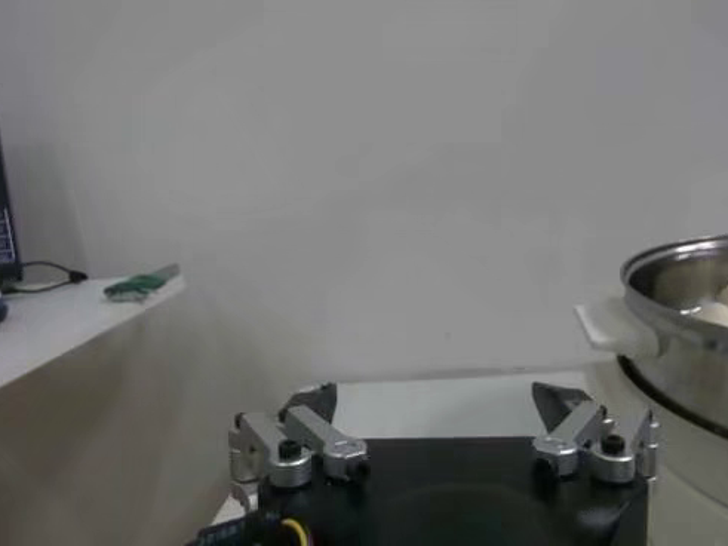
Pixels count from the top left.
sensor-to-point (12, 359) distance - 16.8 inches
point (581, 233) depth from viewpoint - 25.2 inches
distance point (307, 374) to point (712, 524) - 22.8 inches
viewer distance to point (51, 456) - 36.8 inches
point (307, 374) vs point (488, 117) nearer - point (488, 117)
lens-to-point (712, 524) distance - 11.8 inches
point (436, 377) camera depth - 29.0 inches
